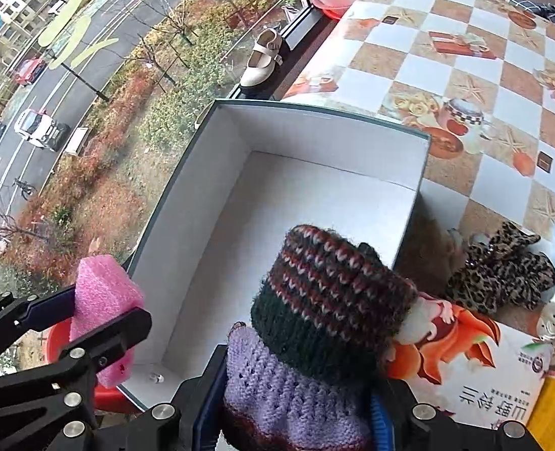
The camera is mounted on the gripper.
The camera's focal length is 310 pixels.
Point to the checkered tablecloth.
(467, 59)
